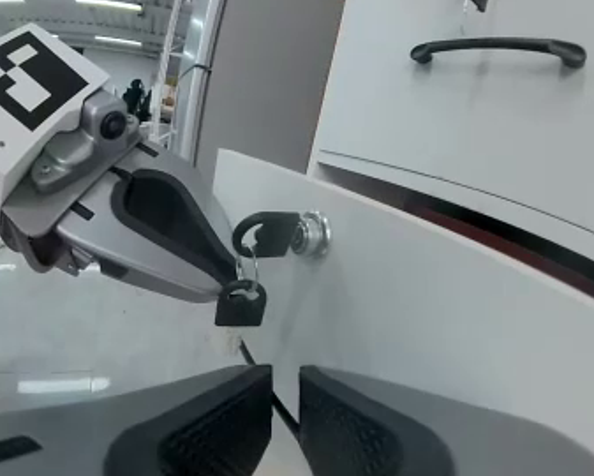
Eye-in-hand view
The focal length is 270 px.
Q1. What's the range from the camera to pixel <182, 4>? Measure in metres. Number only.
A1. 1.57

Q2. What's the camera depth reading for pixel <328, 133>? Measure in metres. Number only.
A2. 0.26

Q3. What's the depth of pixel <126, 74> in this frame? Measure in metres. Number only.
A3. 5.17

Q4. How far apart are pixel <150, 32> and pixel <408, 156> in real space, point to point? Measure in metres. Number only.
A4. 7.77

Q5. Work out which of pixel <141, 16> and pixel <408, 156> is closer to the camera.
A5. pixel <408, 156>

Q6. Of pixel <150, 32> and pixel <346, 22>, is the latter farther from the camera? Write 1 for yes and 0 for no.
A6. 0

